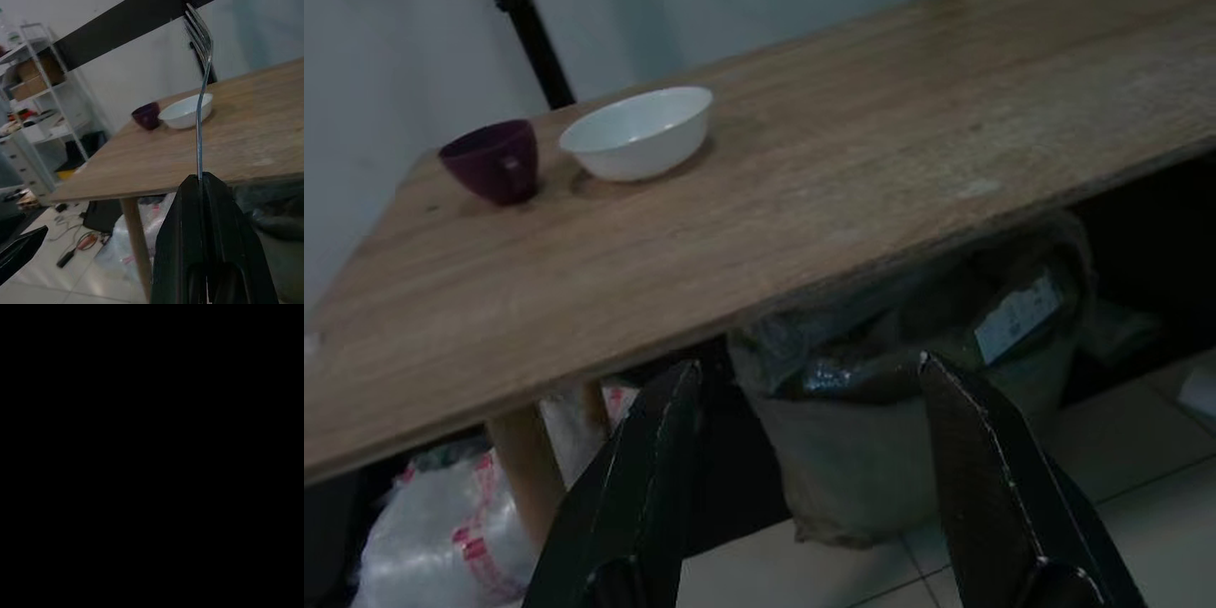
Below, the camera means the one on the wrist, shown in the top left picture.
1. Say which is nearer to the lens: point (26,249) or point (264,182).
Point (26,249)
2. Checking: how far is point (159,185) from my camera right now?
About 455 mm
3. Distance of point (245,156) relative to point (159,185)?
About 155 mm
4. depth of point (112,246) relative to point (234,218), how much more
About 1025 mm
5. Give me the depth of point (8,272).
About 231 mm
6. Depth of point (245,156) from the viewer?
About 411 mm
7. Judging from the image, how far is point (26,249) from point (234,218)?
About 228 mm
